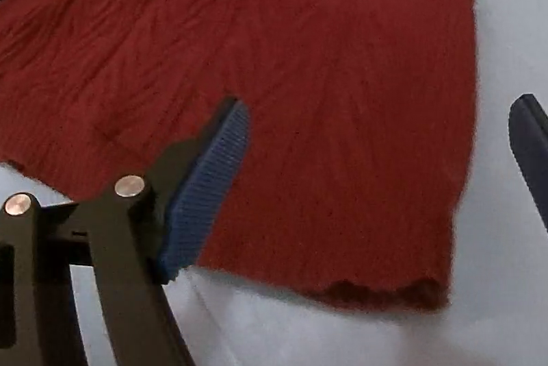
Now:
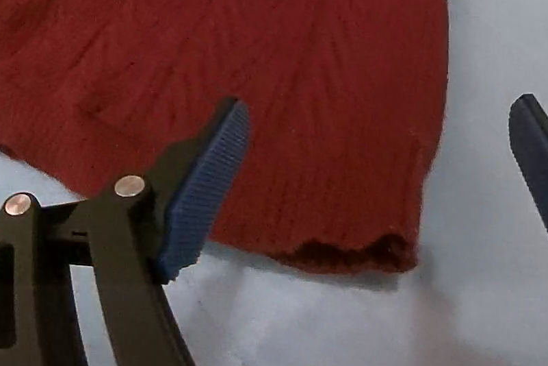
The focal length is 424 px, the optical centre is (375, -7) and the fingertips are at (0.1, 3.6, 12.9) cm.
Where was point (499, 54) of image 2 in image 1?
[528, 85]
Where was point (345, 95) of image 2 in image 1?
[372, 126]
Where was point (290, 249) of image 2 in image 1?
[319, 286]
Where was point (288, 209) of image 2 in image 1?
[317, 246]
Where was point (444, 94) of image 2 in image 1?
[472, 126]
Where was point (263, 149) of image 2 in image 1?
[288, 181]
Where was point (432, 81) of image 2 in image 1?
[460, 112]
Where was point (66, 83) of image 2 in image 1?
[81, 100]
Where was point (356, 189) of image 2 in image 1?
[386, 228]
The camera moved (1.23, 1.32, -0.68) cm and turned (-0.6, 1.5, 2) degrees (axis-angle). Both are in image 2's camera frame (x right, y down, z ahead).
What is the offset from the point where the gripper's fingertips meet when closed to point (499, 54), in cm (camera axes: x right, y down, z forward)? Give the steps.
Same point in image 1: (528, 85)
Lens distortion: too large to triangulate
Estimated depth ≈ 27.2 cm
Right of the camera ≈ 8.3 cm
Down from the camera ≈ 4.0 cm
Offset = (right, down, depth) − fingertips = (8.3, 4.0, 27.2) − (0.1, 3.6, 12.9) = (8.2, 0.4, 14.3) cm
Between the fingers? no
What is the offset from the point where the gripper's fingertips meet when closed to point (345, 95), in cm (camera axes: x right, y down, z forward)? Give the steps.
Same point in image 1: (372, 126)
Lens distortion: too large to triangulate
Estimated depth ≈ 22.9 cm
Right of the camera = (x − centre x) × depth ÷ focal length = (345 − 375) × 22.9 ÷ 424 = -1.6 cm
Down from the camera = (y − centre y) × depth ÷ focal length = (95 − (-7)) × 22.9 ÷ 424 = 5.5 cm
Offset = (right, down, depth) − fingertips = (-1.6, 5.5, 22.9) − (0.1, 3.6, 12.9) = (-1.7, 1.9, 10.0) cm
Between the fingers? no
